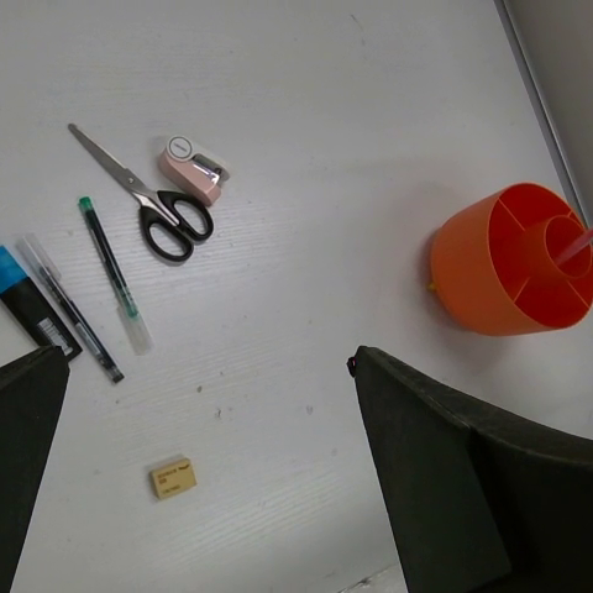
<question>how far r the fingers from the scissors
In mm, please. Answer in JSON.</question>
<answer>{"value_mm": 308}</answer>
